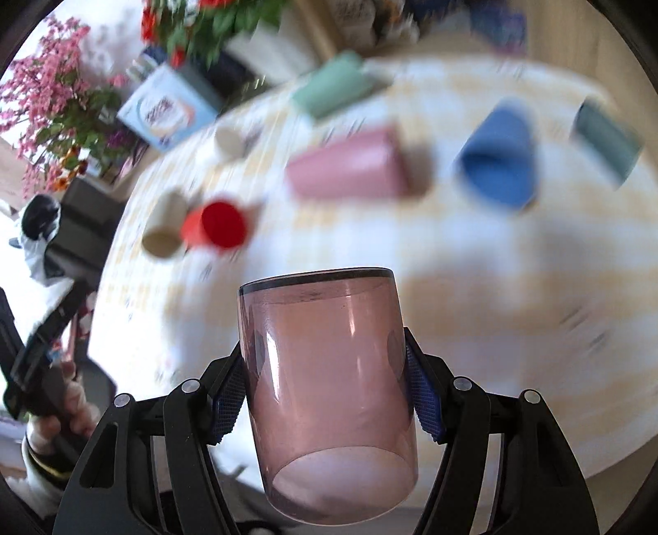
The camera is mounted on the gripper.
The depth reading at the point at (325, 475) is 65 mm.
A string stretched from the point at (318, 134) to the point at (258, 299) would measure 289 mm.
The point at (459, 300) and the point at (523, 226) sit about 92 mm from each other.
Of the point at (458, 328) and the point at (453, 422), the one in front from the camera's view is the point at (453, 422).
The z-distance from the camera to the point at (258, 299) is 87 mm.
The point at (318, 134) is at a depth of 302 mm.
